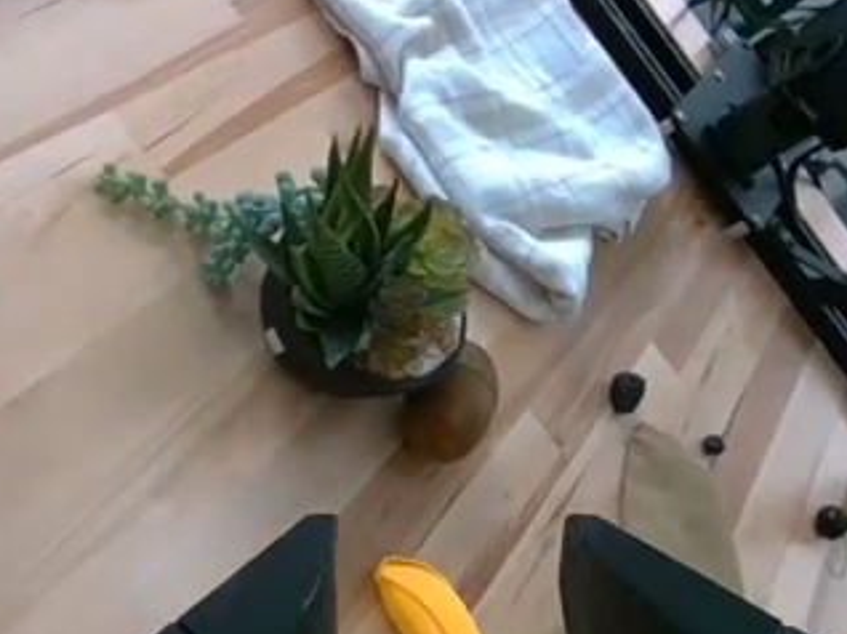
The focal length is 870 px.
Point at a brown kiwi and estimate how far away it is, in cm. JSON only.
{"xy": [448, 411], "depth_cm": 43.3}
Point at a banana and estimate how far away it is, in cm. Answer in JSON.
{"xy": [430, 616], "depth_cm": 40.4}
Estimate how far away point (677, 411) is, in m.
0.62
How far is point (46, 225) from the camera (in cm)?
38.6
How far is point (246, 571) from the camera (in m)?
0.09
